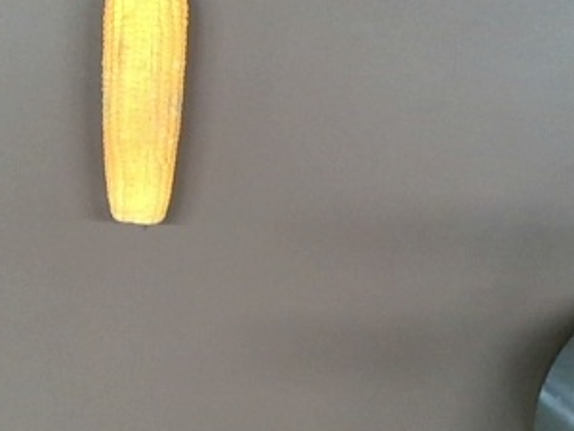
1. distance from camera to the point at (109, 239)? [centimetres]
Close to 50.5 centimetres.
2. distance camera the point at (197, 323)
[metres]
Depth: 0.527 metres.
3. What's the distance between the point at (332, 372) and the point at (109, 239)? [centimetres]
Roughly 19.1 centimetres in a straight line.
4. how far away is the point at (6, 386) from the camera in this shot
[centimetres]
Maybe 51.7 centimetres.
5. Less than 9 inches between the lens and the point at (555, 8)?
No
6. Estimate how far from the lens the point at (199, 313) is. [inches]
Close to 20.7 inches.
